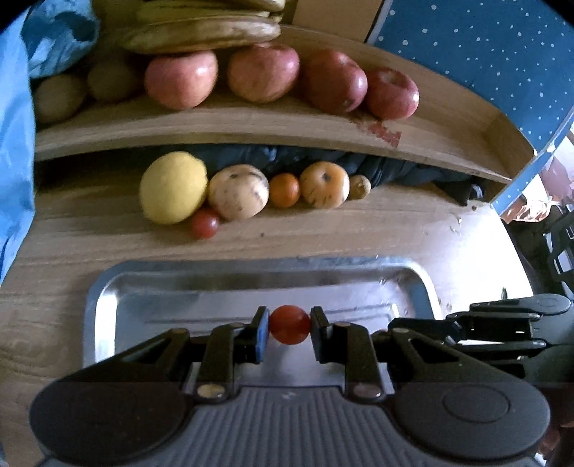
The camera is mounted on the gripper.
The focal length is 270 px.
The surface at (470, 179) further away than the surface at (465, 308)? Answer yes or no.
Yes
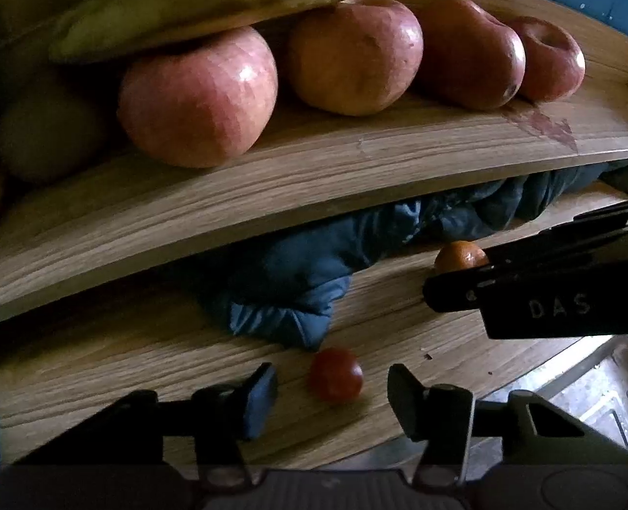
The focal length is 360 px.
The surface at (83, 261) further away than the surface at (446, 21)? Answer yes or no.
No
